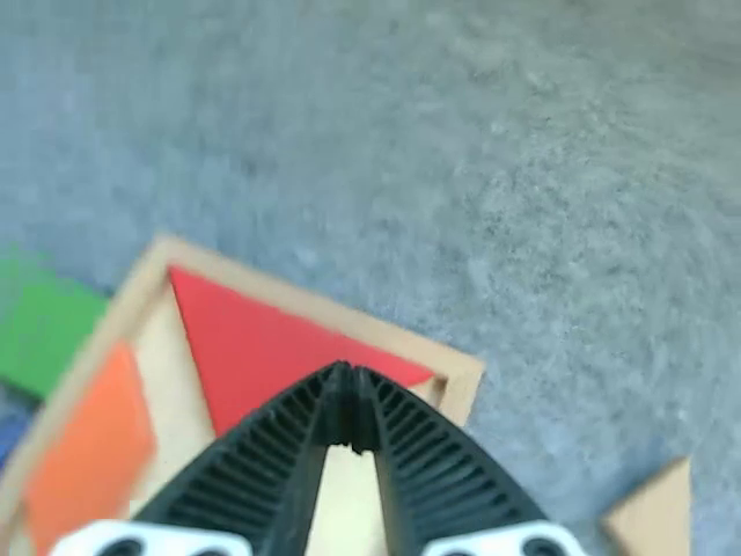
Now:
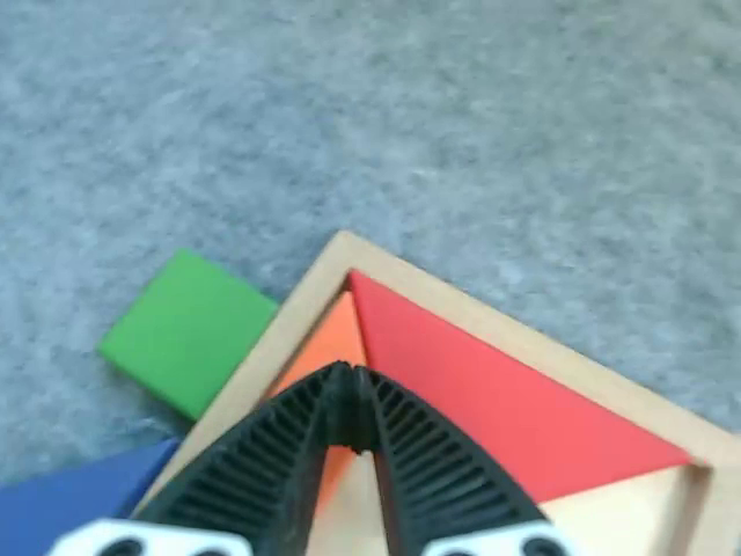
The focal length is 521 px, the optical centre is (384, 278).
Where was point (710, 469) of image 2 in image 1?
[446, 380]
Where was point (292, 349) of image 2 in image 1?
[120, 337]
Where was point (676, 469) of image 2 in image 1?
[429, 386]
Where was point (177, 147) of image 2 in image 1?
[15, 180]
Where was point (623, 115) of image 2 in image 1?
[396, 120]
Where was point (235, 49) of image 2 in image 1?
[63, 89]
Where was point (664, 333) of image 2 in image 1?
[425, 287]
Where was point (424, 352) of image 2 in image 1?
[230, 325]
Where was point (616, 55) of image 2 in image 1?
[391, 70]
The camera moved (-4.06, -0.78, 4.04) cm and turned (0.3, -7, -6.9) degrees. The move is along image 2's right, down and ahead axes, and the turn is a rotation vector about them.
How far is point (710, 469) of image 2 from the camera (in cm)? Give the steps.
In image 1: (446, 380)
Lens distortion: small
Corrected for the turn = (446, 380) rotated by (-0.3, 7, 6.9) degrees = (498, 396)
Disparity in x = 498 - 710 = -212 px
Pixels from centre = 498 - 384 = 114 px
Depth = (focal length * move right - pixels from centre * move ahead) / disparity = (521 * (-4.06) - 114 * 4.04) / (-212) = (-2115.26 - 460.56) / (-212) = -2575.82 / (-212) = 12.2 cm
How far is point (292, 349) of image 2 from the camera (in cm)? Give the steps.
In image 1: (120, 337)
Lens distortion: small
Corrected for the turn = (120, 337) rotated by (-0.3, 7, 6.9) degrees = (191, 310)
Disparity in x = 191 - 292 = -101 px
Pixels from centre = 191 - 384 = -193 px
Depth = (focal length * move right - pixels from centre * move ahead) / disparity = (521 * (-4.06) - (-193) * 4.04) / (-101) = (-2115.26 - (-779.72)) / (-101) = -1335.54 / (-101) = 13.2 cm
